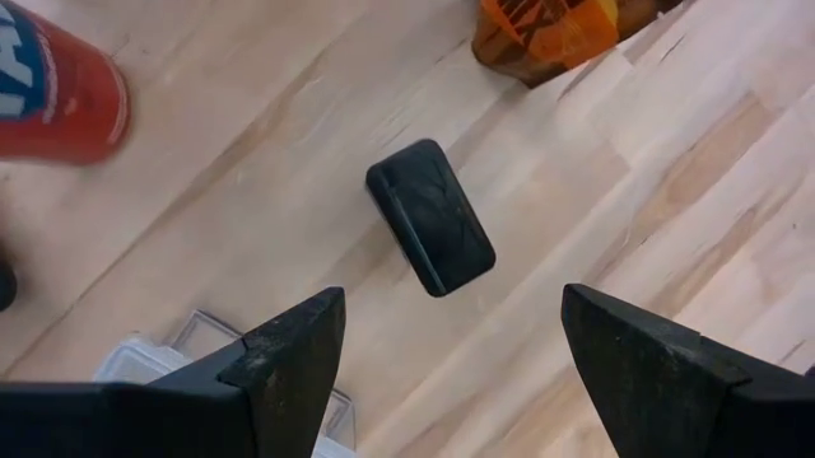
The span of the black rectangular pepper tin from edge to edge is 1.2 in.
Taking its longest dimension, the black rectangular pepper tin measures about 2.3 in.
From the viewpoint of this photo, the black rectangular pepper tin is 6.3 in away.
